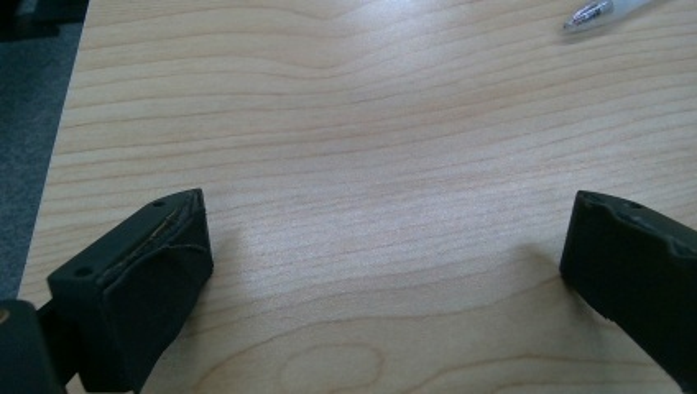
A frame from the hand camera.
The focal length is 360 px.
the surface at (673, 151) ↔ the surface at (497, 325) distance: 8 centimeters
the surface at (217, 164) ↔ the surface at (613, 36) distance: 15 centimeters
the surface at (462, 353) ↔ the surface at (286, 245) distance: 5 centimeters
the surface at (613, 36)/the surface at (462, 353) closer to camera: the surface at (462, 353)
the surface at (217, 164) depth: 11 centimeters
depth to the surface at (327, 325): 9 centimeters
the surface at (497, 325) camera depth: 9 centimeters
